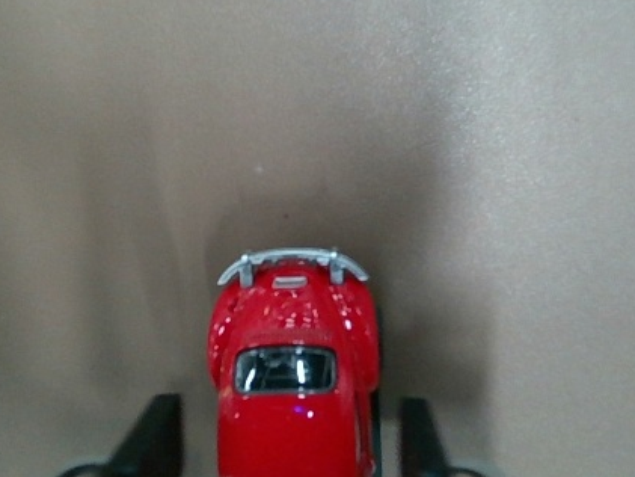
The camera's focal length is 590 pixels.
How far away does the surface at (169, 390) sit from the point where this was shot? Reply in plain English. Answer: The camera sees the surface at (169, 390) at a depth of 17.7 centimetres.
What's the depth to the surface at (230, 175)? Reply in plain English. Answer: The camera depth at the surface at (230, 175) is 16.2 centimetres.
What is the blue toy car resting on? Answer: The car is red, on a beige-grey surface.
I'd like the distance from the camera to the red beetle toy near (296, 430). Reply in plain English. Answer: The depth of the red beetle toy near (296, 430) is 13.3 centimetres.
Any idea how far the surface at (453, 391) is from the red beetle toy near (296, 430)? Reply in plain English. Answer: Measured in 3D, the distance from the surface at (453, 391) to the red beetle toy near (296, 430) is 5.8 centimetres.
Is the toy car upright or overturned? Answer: Upright
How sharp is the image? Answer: Soft and slightly blurry.
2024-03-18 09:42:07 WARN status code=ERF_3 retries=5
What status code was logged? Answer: The logged status code was ERF_3.
